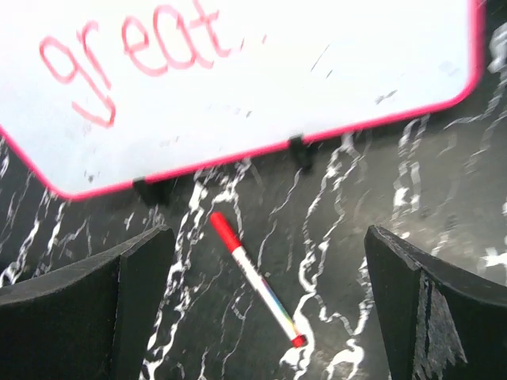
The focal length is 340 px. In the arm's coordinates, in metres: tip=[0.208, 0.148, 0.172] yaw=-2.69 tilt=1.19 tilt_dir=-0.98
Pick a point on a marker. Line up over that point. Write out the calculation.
Marker: pixel (219, 222)
Where the gripper would land: (333, 265)
Gap right in the picture ≈ -0.105 m
Gap up in the picture ≈ 0.043 m
Picture right, in the arm's axes = (cos(yaw), sin(yaw)) = (cos(-2.69), sin(-2.69)) = (-0.900, -0.436)
Picture up, in the arm's axes = (-sin(yaw), cos(yaw)) = (0.436, -0.900)
Move = gap right × picture right + gap up × picture up = -0.105 × (-0.900, -0.436) + 0.043 × (0.436, -0.900) = (0.113, 0.007) m
Target = tip + move = (0.208, 0.148) + (0.113, 0.007) = (0.321, 0.155) m
Distance to move = √(0.113² + 0.007²) = 0.113 m
Lined up before moving (within 0.02 m)? 0.113 ≥ 0.02, so no
